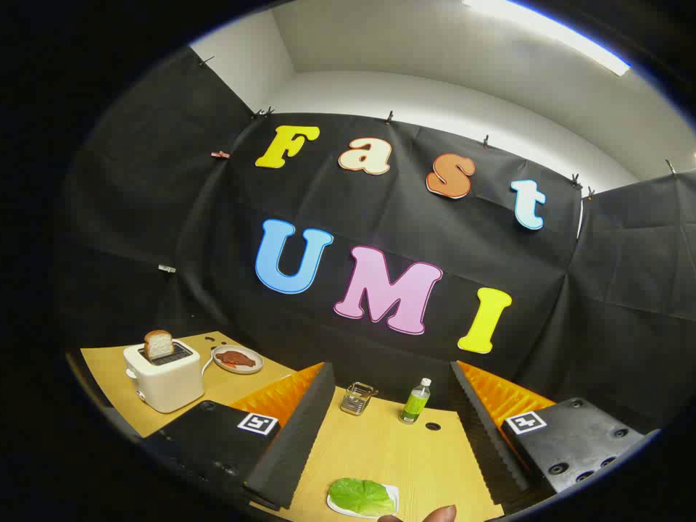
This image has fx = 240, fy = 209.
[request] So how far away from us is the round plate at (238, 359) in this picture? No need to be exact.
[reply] 77 centimeters
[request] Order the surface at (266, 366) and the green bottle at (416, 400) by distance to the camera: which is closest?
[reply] the green bottle at (416, 400)
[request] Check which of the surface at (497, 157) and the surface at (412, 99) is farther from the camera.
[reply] the surface at (412, 99)
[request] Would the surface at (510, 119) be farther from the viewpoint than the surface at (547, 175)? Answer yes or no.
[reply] yes
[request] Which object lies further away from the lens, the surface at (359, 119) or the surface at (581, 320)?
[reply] the surface at (359, 119)
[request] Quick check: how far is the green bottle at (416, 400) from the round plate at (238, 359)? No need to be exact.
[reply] 66 centimeters
